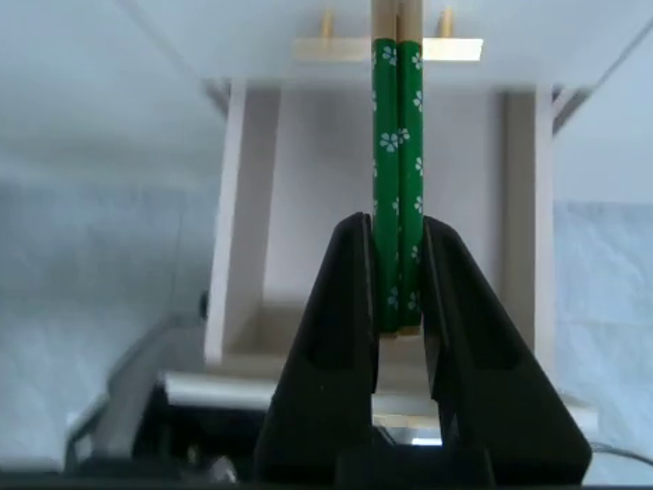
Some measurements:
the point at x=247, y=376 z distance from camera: 0.479 meters
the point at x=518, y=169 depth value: 0.516 meters
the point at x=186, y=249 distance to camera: 1.045 meters
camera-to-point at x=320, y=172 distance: 0.640 meters
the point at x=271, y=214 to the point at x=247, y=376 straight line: 0.248 meters
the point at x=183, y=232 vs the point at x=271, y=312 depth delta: 0.416 meters
